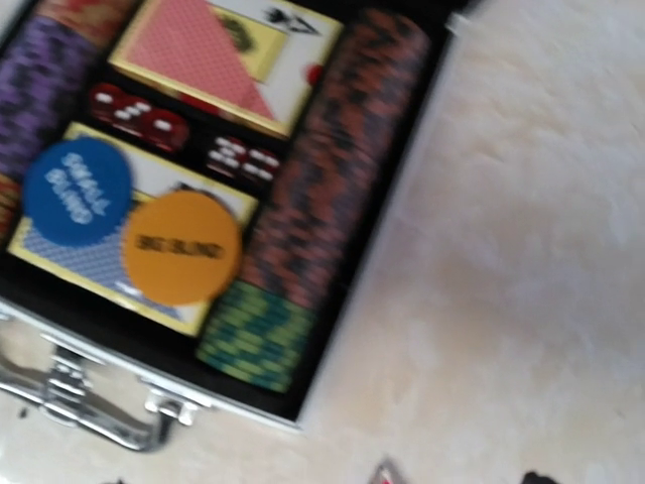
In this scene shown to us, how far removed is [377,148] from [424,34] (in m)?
0.064

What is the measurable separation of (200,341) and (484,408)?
143 millimetres

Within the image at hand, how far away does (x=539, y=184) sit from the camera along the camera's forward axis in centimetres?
26.6

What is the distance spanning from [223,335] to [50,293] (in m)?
0.077

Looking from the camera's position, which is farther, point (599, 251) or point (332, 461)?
point (599, 251)

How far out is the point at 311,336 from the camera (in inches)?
8.18

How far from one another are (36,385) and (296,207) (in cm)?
14.4

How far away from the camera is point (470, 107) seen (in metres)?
0.268

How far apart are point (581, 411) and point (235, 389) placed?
18.4 centimetres

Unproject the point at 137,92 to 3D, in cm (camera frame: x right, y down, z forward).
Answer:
(-8.4, -7.0, 22.9)

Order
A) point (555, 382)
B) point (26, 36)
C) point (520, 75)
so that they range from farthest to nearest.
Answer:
point (520, 75) → point (555, 382) → point (26, 36)

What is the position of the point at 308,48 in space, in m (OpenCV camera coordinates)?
(-0.004, -0.091, 0.232)

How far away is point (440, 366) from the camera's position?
244mm

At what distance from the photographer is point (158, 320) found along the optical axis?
0.679 ft

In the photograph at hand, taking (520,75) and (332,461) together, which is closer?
(332,461)

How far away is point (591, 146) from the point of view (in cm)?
27.5

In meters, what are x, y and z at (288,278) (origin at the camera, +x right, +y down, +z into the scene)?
(-0.011, 0.014, 0.197)

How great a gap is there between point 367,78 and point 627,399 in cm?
22.2

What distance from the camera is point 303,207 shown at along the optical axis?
8.00 inches

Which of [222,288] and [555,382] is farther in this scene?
[555,382]

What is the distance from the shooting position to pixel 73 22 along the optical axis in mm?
205

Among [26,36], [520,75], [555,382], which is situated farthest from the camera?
[520,75]

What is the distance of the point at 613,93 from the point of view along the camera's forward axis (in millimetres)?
283
